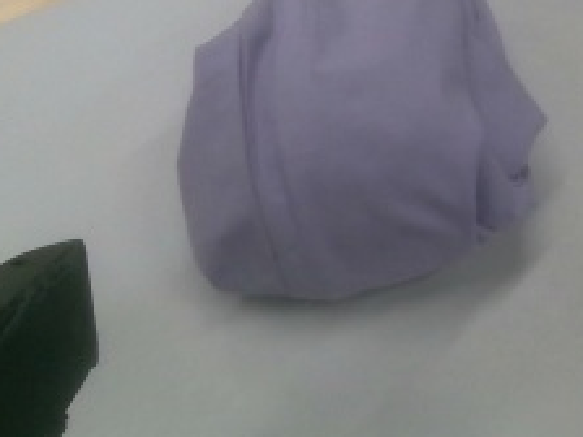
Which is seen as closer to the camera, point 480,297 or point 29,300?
point 29,300

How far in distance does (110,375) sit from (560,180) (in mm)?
193

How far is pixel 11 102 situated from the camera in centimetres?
29.9

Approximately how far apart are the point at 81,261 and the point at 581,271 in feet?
0.594

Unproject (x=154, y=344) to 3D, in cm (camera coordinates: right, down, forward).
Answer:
(-4.8, 4.4, 19.6)

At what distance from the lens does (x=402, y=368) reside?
0.184 meters

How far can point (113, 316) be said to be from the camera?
0.674 ft

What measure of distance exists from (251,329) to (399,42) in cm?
11.2

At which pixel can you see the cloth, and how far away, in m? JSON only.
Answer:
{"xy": [355, 120], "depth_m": 0.177}

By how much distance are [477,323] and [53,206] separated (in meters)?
0.181

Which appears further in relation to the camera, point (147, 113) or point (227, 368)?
point (147, 113)

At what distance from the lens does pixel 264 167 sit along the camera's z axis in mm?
179

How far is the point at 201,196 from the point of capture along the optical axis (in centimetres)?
18.7

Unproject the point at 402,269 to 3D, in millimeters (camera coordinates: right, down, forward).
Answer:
(36, 17, 184)

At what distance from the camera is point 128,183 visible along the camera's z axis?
0.827 feet

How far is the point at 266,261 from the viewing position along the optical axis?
0.183 metres

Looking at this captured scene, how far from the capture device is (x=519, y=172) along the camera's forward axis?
19.8cm

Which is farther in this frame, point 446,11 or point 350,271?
point 446,11
